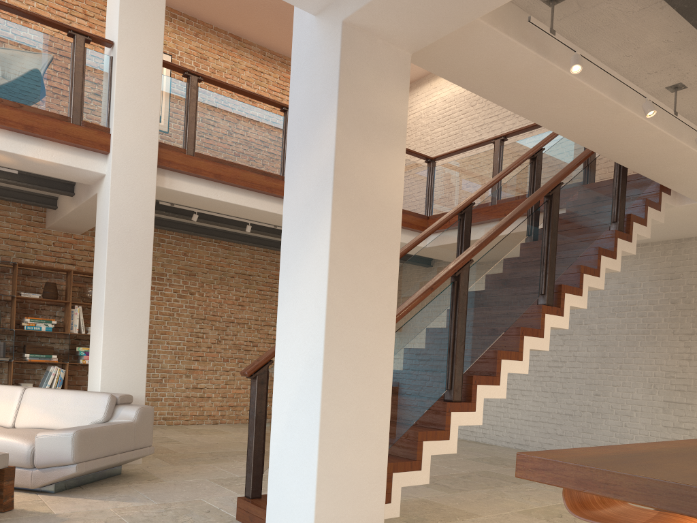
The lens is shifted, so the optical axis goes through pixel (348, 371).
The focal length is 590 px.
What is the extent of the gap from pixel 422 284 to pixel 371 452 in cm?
244

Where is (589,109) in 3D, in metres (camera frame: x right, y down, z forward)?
(1.55, -1.69, 3.81)

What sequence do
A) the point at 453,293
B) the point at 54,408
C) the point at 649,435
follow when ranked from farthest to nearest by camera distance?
the point at 649,435 → the point at 54,408 → the point at 453,293

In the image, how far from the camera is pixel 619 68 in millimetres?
3634

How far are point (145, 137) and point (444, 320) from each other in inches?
151

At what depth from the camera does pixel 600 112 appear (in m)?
3.84

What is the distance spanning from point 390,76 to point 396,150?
1.16 feet

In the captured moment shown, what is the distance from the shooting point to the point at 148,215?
597 centimetres

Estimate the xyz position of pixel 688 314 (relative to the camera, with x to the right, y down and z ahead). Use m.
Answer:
(4.03, -0.69, 7.03)

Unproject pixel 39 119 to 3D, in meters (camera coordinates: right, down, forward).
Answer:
(-2.80, -2.29, 5.38)

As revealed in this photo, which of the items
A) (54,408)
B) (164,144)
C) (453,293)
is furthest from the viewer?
(164,144)

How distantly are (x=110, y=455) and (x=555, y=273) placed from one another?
3880 millimetres

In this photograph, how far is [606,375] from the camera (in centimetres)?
781

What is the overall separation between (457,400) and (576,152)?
152 inches

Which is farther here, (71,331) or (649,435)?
(71,331)

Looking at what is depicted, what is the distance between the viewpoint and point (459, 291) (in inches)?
158

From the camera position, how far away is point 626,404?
7589 mm

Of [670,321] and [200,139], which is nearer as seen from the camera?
[200,139]

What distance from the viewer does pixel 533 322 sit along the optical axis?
464cm

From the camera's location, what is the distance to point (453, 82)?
140 inches

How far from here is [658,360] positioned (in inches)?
287

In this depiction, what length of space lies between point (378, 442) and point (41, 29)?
8.22 metres

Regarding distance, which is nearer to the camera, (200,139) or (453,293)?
(453,293)
